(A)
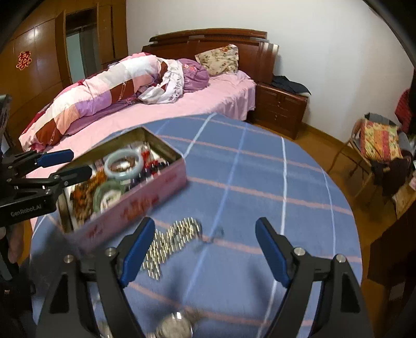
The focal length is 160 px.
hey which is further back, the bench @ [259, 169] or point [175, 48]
point [175, 48]

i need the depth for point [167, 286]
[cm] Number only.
14.2

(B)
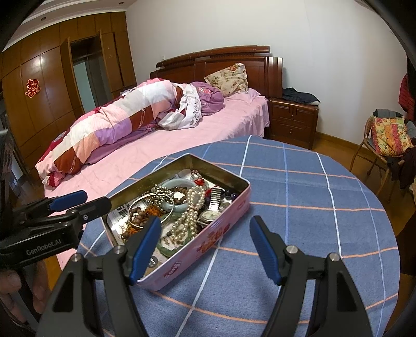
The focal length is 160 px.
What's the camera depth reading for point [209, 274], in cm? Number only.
16.7

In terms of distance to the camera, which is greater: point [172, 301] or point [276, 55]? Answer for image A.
point [276, 55]

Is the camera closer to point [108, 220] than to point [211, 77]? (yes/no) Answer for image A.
Yes

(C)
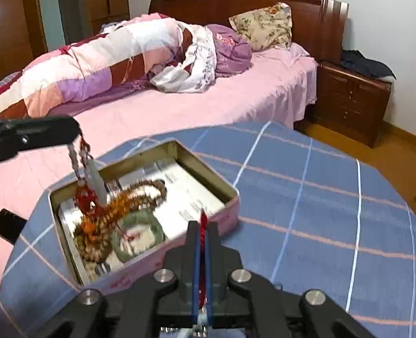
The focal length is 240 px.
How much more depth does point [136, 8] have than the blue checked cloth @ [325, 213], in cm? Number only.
225.1

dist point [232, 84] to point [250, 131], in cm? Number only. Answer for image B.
66.5

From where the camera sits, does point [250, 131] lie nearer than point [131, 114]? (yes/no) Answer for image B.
No

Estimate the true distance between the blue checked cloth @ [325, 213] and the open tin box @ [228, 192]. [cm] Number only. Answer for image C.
13.4

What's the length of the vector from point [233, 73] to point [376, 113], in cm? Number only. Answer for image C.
97.9

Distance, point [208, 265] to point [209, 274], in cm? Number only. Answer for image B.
1.2

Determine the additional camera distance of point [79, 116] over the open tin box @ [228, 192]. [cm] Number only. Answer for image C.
56.8

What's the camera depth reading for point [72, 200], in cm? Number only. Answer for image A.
18.7

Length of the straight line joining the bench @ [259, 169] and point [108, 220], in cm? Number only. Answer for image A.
24.3

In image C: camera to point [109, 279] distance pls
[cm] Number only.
18.6

